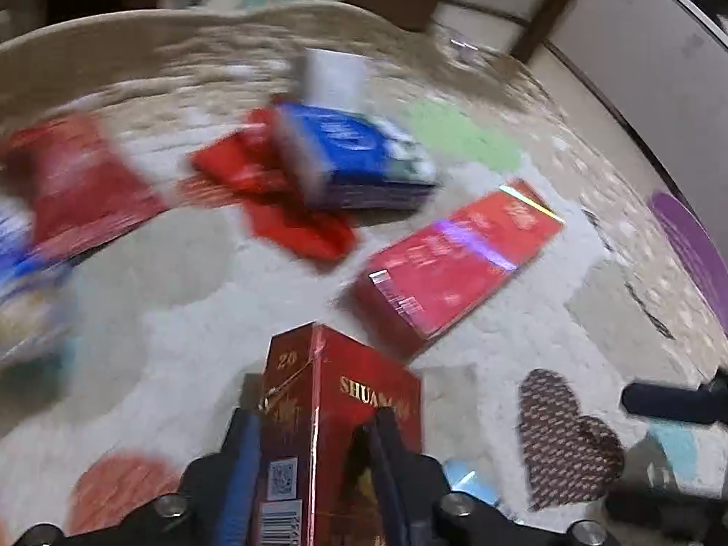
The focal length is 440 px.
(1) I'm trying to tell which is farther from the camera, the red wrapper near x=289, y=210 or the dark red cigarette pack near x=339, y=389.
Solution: The red wrapper
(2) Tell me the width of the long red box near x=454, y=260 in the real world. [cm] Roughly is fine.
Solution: About 4 cm
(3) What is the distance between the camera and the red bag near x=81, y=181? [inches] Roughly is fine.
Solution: About 6 in
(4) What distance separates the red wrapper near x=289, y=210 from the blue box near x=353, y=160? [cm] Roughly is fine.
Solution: About 4 cm
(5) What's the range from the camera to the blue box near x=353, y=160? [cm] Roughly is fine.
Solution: About 18 cm
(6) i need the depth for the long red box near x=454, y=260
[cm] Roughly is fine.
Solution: About 19 cm
